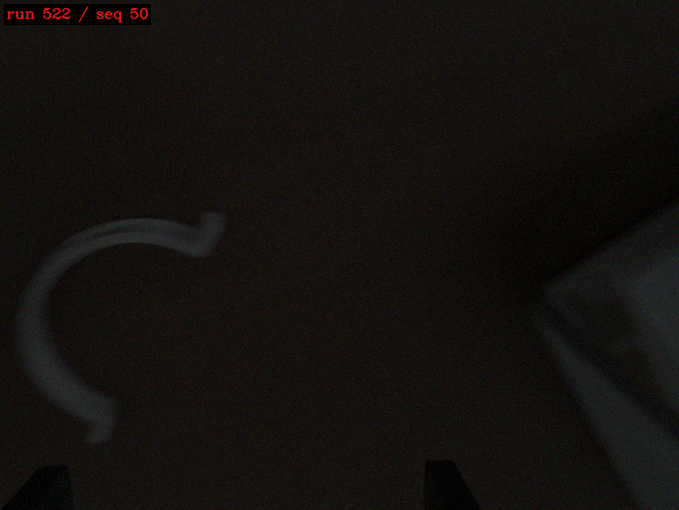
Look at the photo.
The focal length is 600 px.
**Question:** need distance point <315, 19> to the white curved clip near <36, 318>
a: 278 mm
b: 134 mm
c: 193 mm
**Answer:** a

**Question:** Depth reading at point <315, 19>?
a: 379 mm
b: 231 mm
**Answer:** a

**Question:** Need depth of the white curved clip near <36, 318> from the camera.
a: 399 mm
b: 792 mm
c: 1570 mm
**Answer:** a

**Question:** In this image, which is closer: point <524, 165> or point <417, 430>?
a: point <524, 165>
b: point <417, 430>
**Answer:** a

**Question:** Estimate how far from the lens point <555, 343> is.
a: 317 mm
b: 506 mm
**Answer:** b

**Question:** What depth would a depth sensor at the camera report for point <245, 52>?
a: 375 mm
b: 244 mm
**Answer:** a

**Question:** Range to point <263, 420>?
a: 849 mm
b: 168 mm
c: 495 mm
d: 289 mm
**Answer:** c

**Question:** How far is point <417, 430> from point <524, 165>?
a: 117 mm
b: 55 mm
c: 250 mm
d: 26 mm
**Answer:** c

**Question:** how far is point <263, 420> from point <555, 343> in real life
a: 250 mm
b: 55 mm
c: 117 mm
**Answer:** a

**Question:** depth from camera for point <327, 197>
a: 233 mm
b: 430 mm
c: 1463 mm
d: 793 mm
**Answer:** b

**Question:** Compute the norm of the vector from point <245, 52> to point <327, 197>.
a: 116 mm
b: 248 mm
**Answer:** a

